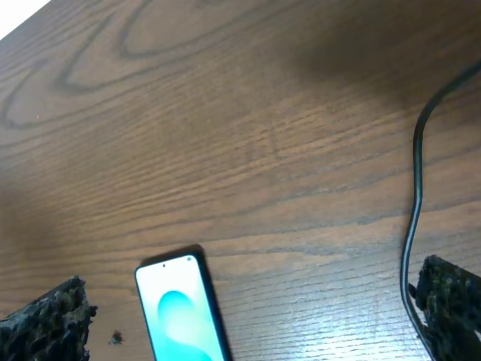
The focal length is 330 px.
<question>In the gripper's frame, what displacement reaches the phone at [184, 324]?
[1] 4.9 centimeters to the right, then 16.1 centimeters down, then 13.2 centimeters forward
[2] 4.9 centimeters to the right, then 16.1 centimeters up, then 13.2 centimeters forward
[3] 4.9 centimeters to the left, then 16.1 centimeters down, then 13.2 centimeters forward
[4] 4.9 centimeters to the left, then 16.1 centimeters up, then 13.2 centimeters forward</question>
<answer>3</answer>
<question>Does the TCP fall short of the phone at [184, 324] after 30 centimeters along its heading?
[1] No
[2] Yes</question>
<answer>1</answer>
